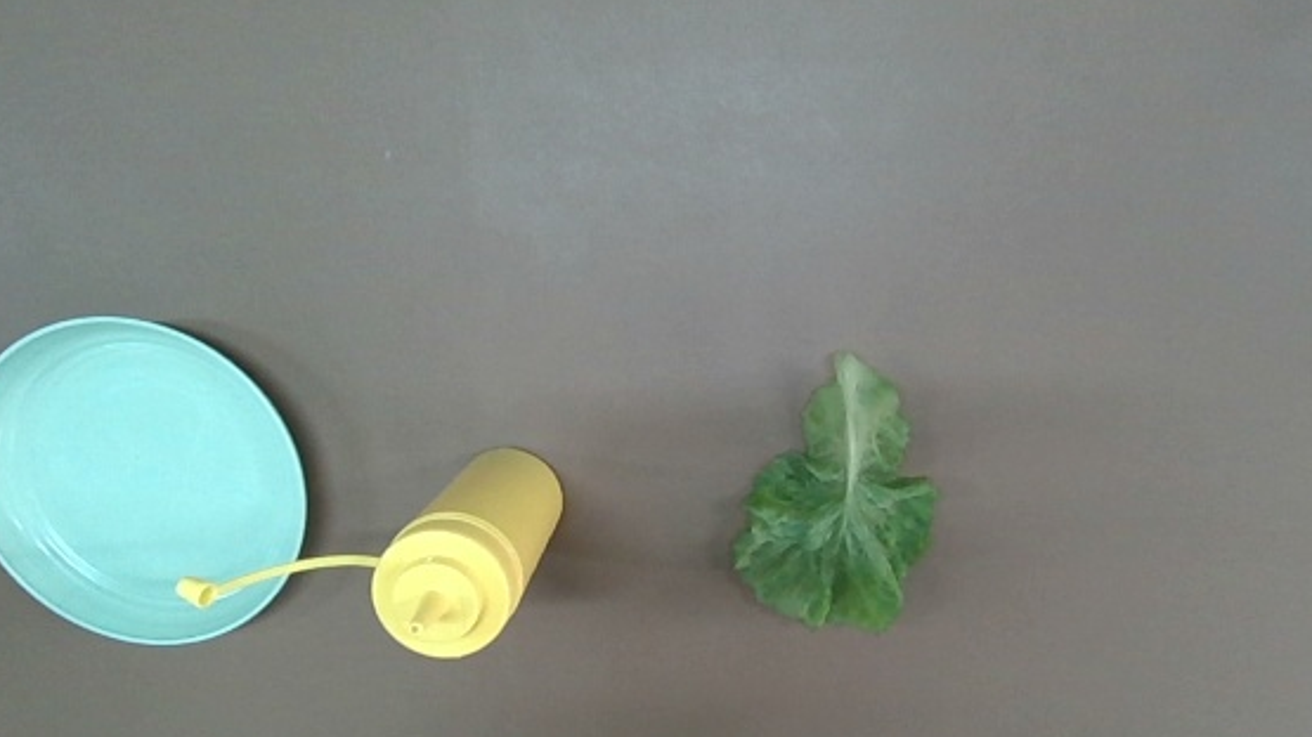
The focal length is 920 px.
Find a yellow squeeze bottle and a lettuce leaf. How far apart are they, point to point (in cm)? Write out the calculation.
Yellow squeeze bottle: pixel (455, 572), depth ≈ 39.4 cm
Lettuce leaf: pixel (838, 525), depth ≈ 55.0 cm
Offset in the image plane ≈ 18.4 cm
Depth offset = 55.0 - 39.4 = 15.6 cm
Total distance = sqrt(offset in the image plane^2 + depth offset^2) = sqrt(18.4^2 + 15.6^2) = 24.1 cm
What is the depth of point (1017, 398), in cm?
54.6
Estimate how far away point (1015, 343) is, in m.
0.538
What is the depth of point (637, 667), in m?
0.595
